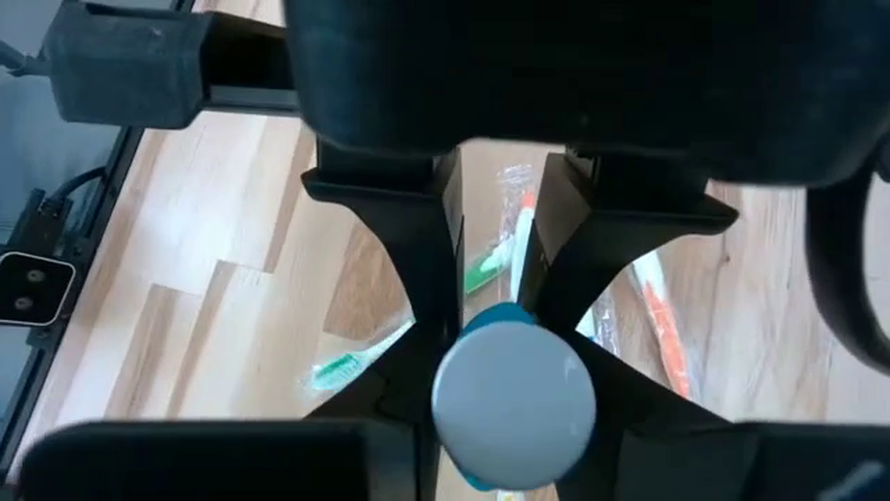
Q1. How much jaw opening does the cap require?
A) 3.7 cm
B) 2.3 cm
A1. B

Q2. Can you tell how far the cap is from the camera?
A) 6.5 cm
B) 10.4 cm
A2. A

